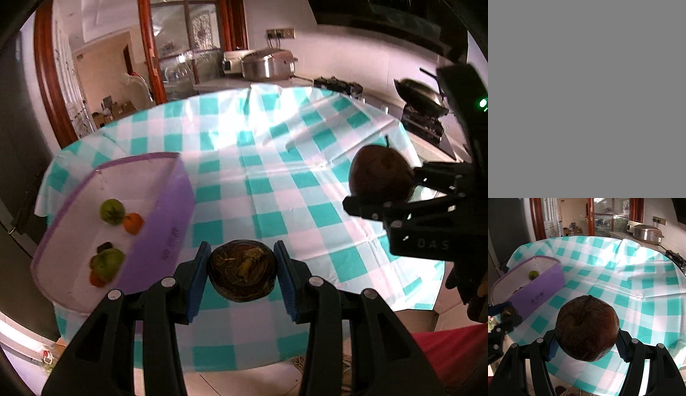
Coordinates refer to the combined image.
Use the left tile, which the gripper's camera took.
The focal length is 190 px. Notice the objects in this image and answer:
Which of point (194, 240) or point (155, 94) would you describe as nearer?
point (194, 240)

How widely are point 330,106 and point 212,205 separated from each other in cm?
46.1

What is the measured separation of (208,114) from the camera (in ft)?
1.731

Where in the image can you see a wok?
(424,96)

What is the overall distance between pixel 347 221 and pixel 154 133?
56.5 centimetres

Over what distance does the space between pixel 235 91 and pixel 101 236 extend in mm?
553

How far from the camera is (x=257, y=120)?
56.3cm

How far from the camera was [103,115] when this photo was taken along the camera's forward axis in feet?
12.164

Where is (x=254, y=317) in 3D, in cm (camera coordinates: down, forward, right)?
(15.8, 22.0, 1.6)

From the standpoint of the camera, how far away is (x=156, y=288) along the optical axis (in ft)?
0.221

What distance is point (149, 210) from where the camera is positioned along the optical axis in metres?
0.389

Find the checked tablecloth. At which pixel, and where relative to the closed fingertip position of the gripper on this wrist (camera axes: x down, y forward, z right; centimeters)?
(275, 170), offset (-11.0, 32.5, 7.8)

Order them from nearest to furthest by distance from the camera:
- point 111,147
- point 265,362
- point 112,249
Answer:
point 265,362 < point 112,249 < point 111,147

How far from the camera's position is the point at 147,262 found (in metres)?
0.203

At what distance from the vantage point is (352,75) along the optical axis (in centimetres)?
79.5

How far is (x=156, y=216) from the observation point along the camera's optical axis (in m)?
0.228

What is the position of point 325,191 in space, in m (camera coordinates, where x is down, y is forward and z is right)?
(-0.022, 0.388, 0.181)

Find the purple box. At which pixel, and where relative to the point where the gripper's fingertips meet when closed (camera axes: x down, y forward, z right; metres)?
(171, 219), offset (-0.007, 0.144, -0.111)

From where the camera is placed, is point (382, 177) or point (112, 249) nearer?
point (382, 177)

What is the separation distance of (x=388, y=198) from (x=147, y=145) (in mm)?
593

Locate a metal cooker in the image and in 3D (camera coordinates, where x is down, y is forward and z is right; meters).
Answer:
(268, 65), at (-0.775, 0.865, 0.146)
